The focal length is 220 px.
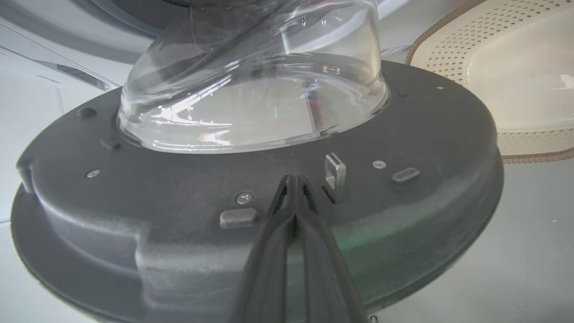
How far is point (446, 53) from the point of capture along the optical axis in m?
0.349

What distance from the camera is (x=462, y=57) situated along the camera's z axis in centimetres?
35.0

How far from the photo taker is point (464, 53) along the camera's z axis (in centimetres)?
34.1

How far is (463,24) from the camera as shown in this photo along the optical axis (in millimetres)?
290

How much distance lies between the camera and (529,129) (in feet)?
1.148

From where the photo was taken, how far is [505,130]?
391 mm

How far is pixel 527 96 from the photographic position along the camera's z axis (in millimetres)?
354

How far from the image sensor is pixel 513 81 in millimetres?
372

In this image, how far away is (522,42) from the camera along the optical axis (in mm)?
279
